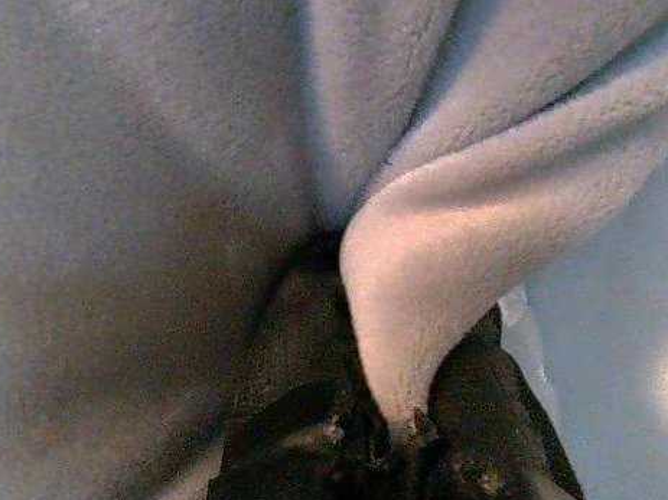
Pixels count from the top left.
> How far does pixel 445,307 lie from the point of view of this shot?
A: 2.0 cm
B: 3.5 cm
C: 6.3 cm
C
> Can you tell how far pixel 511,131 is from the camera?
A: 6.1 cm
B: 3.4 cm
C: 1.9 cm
A
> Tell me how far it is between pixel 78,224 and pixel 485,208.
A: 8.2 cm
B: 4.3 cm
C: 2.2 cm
B
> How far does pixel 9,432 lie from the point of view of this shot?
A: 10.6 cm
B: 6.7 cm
B
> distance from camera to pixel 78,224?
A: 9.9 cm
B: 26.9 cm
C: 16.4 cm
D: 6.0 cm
D
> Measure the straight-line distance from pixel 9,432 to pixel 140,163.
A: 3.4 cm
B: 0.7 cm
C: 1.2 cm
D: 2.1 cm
A
